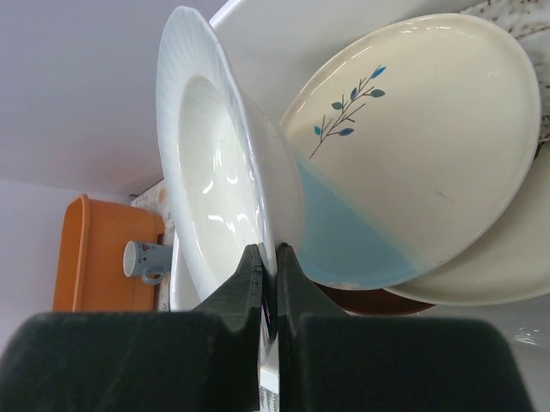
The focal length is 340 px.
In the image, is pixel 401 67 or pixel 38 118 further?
pixel 38 118

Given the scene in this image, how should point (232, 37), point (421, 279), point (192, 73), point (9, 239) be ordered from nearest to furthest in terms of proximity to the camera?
1. point (192, 73)
2. point (421, 279)
3. point (232, 37)
4. point (9, 239)

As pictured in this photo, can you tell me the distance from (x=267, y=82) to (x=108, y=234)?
1.623 feet

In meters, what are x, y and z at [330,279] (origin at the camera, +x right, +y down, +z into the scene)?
(0.038, 0.048, 0.232)

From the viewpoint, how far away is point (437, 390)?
3.0 centimetres

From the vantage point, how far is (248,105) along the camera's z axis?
5.03 inches

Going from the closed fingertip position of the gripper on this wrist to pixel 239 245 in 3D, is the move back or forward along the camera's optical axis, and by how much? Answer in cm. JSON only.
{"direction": "forward", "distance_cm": 5.9}

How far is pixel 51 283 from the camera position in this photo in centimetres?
84.2

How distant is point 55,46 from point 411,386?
1.534 ft

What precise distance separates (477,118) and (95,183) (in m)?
0.889

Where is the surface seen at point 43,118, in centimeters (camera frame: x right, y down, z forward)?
(-36.4, -14.4, 52.4)

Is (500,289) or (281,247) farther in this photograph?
(500,289)

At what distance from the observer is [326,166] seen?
270mm

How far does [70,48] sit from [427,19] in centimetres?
36.6

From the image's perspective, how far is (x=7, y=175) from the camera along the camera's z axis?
2.596 feet

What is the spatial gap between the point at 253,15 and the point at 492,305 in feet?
0.936

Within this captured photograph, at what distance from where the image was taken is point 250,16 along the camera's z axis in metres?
0.268

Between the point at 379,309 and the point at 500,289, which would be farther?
the point at 379,309

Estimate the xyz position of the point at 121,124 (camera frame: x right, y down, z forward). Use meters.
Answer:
(-0.255, -0.142, 0.557)

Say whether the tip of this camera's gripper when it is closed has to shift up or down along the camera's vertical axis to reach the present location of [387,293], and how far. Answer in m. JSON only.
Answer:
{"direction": "down", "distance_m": 0.041}

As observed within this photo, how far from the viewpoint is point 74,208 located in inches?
31.80

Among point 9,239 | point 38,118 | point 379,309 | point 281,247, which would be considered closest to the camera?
point 281,247

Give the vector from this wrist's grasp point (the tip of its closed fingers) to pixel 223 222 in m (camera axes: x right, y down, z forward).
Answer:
(-0.032, -0.011, 0.072)

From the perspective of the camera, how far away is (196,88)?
0.195 meters

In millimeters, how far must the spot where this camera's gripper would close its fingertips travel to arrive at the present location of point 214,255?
85

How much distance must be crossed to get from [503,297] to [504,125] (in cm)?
9.6

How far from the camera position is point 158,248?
26.29 inches
